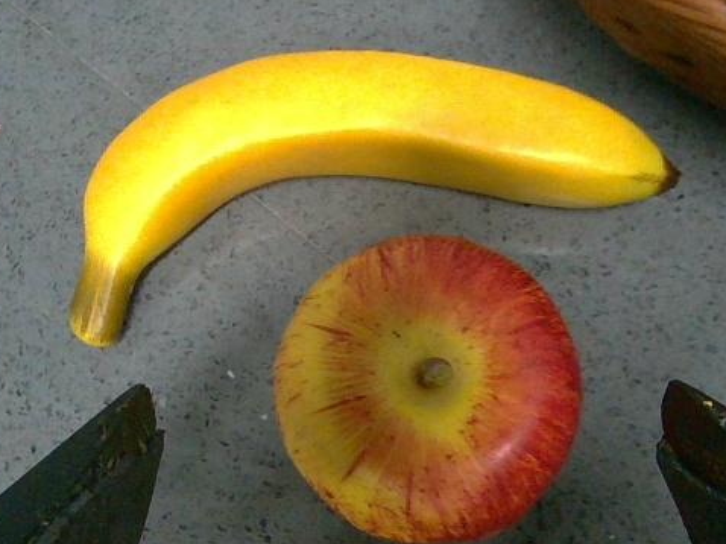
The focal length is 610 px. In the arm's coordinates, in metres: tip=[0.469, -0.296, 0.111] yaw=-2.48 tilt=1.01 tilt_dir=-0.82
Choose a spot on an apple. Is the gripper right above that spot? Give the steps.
Apple: at (427, 376)
Spot straight below the gripper: (405, 405)
Error right in the image ≈ 0.004 m
Error up in the image ≈ 0.006 m
Image right, in the arm's axes = (cos(yaw), sin(yaw)) = (cos(-2.48), sin(-2.48)) = (-0.789, -0.614)
Image up, in the arm's axes = (-sin(yaw), cos(yaw)) = (0.614, -0.789)
Move = error right · image right + error up · image up = 0.004 · (-0.789, -0.614) + 0.006 · (0.614, -0.789) = (0.001, -0.007) m
Target = tip + move = (0.469, -0.296) + (0.001, -0.007) = (0.470, -0.303) m
Length of the move = √(0.001² + (-0.007)²) = 0.007 m
Lined up (within 0.02 m)? 0.007 < 0.02, so yes
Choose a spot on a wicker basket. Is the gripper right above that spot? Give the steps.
Wicker basket: at (725, 11)
Spot straight below the gripper: (405, 405)
Error right in the image ≈ 0.088 m
Error up in the image ≈ 0.103 m
Image right, in the arm's axes = (cos(yaw), sin(yaw)) = (cos(-2.48), sin(-2.48)) = (-0.789, -0.614)
Image up, in the arm's axes = (-sin(yaw), cos(yaw)) = (0.614, -0.789)
Move = error right · image right + error up · image up = 0.088 · (-0.789, -0.614) + 0.103 · (0.614, -0.789) = (-0.006, -0.135) m
Target = tip + move = (0.469, -0.296) + (-0.006, -0.135) = (0.463, -0.431) m
Length of the move = √((-0.006)² + (-0.135)²) = 0.135 m
Lined up (within 0.02 m)? 0.135 ≥ 0.02, so no
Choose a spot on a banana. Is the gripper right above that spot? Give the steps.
Banana: at (421, 119)
Spot straight below the gripper: (405, 405)
Error right in the image ≈ 0.008 m
Error up in the image ≈ 0.091 m
Image right, in the arm's axes = (cos(yaw), sin(yaw)) = (cos(-2.48), sin(-2.48)) = (-0.789, -0.614)
Image up, in the arm's axes = (-sin(yaw), cos(yaw)) = (0.614, -0.789)
Move = error right · image right + error up · image up = 0.008 · (-0.789, -0.614) + 0.091 · (0.614, -0.789) = (0.050, -0.077) m
Target = tip + move = (0.469, -0.296) + (0.050, -0.077) = (0.519, -0.373) m
Length of the move = √(0.050² + (-0.077)²) = 0.092 m
Lined up (within 0.02 m)? 0.092 ≥ 0.02, so no
